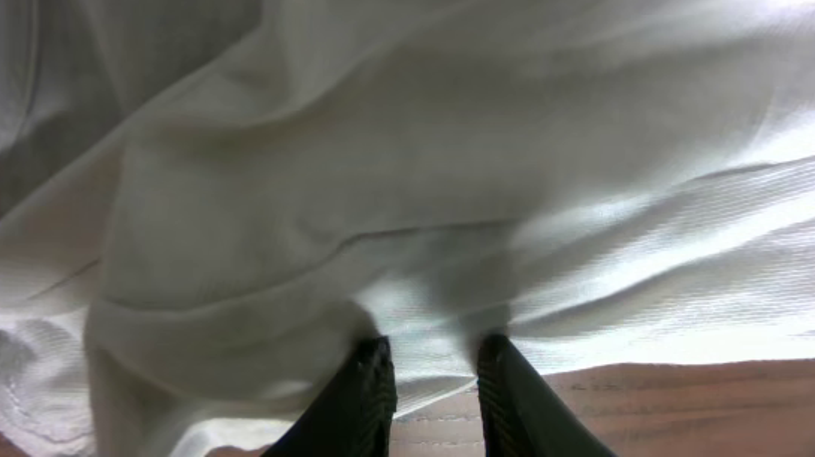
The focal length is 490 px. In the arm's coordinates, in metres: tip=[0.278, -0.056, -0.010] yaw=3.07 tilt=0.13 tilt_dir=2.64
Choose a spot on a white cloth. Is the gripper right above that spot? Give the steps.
White cloth: at (543, 130)
Going straight down, the gripper lands at: (429, 349)
Gap right in the image ≈ 0.018 m
Gap up in the image ≈ 0.046 m
Image right, in the arm's axes = (cos(yaw), sin(yaw)) = (cos(3.07), sin(3.07)) = (-0.997, 0.072)
Image up, in the arm's axes = (-sin(yaw), cos(yaw)) = (-0.072, -0.997)
Move = gap right · image right + gap up · image up = 0.018 · (-0.997, 0.072) + 0.046 · (-0.072, -0.997) = (-0.021, -0.045) m
Target = tip + move = (0.278, -0.056) + (-0.021, -0.045) = (0.257, -0.101) m
Length of the move = √((-0.021)² + (-0.045)²) = 0.050 m
Lined up (within 0.02 m)? 0.050 ≥ 0.02, so no
